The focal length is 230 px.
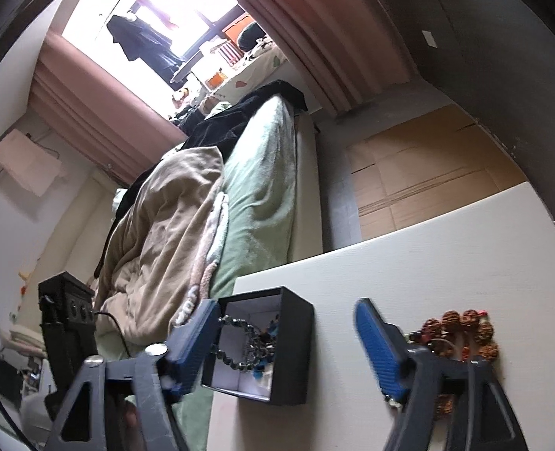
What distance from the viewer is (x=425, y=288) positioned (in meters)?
0.183

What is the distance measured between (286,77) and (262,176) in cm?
108.7

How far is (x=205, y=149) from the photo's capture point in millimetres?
688

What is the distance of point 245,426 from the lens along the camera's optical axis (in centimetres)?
20.1

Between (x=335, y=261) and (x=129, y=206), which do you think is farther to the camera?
(x=129, y=206)

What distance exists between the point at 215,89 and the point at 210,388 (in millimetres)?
1780

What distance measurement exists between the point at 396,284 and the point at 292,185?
575 mm

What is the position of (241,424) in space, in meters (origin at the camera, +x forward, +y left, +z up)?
(0.206, 0.047, -0.240)

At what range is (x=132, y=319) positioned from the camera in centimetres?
43.7

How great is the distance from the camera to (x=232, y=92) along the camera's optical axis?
1.436 meters

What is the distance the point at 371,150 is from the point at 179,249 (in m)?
0.981

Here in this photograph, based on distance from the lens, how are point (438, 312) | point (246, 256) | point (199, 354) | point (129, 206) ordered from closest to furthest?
point (199, 354)
point (438, 312)
point (246, 256)
point (129, 206)

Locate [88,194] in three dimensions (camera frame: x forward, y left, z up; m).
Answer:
(1.812, 1.948, 0.358)

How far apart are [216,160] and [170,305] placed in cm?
45.8

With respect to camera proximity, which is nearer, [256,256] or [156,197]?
[256,256]

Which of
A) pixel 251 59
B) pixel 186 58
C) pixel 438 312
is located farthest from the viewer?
pixel 186 58

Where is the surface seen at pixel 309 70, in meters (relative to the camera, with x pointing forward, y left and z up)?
(1.167, -0.179, 0.925)

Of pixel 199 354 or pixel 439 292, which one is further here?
pixel 439 292

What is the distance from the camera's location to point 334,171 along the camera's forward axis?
1.144 m

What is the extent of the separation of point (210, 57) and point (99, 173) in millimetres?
1602

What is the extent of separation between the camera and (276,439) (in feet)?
0.567

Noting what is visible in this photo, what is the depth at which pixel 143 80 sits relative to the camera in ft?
5.216

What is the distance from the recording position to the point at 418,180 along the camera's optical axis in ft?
2.542
